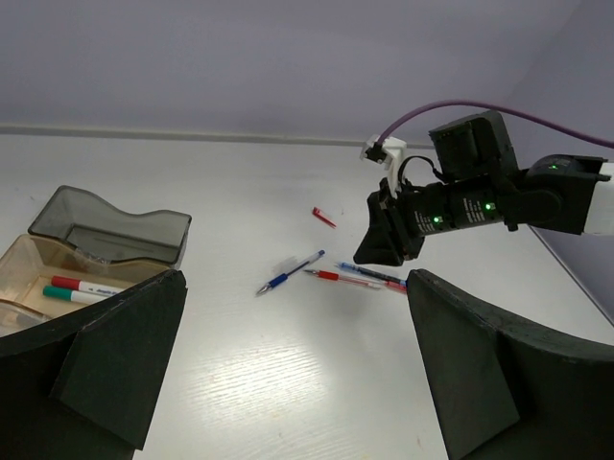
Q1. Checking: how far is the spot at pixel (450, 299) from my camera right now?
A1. 10.8 centimetres

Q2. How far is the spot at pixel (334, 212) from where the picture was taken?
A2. 66.1 centimetres

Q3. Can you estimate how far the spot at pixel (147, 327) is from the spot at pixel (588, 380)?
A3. 11.1 centimetres

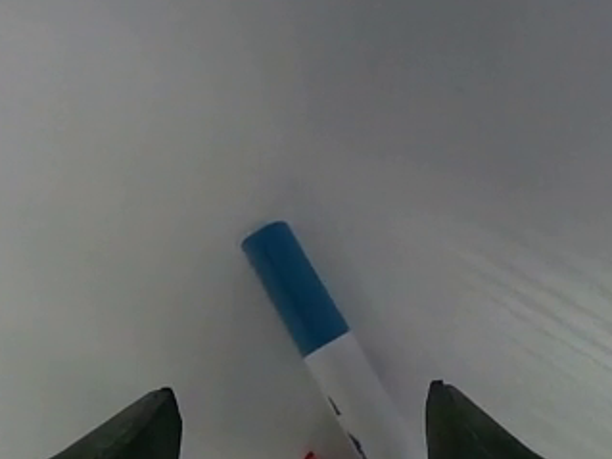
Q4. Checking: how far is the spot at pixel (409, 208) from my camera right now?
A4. 17.8 centimetres

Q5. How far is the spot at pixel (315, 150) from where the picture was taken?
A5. 18.2 centimetres

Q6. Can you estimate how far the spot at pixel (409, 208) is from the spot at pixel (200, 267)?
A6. 5.2 centimetres

